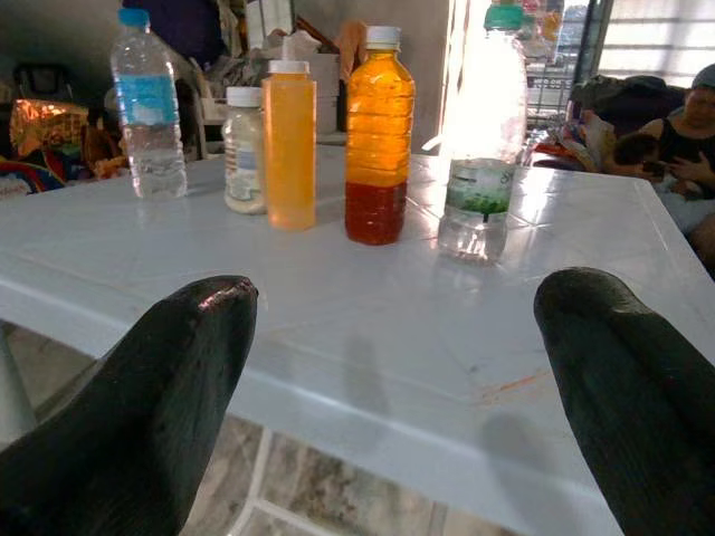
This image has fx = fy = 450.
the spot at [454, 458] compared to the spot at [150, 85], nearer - the spot at [454, 458]
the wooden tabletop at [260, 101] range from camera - not in view
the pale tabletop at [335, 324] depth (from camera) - 0.30 meters
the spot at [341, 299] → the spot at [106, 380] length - 0.27 meters
